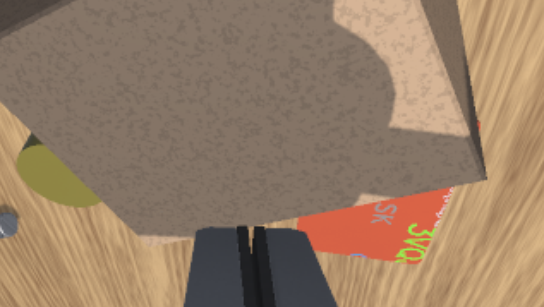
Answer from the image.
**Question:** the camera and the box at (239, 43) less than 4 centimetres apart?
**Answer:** no

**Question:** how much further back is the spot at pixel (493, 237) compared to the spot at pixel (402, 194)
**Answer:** ~12 centimetres

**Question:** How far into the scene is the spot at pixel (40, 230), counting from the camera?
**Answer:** ~28 centimetres

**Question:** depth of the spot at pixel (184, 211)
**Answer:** ~13 centimetres

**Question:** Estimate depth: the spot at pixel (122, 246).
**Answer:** ~28 centimetres

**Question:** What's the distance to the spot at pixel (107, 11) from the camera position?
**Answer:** ~9 centimetres

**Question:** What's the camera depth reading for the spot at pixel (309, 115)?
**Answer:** ~11 centimetres

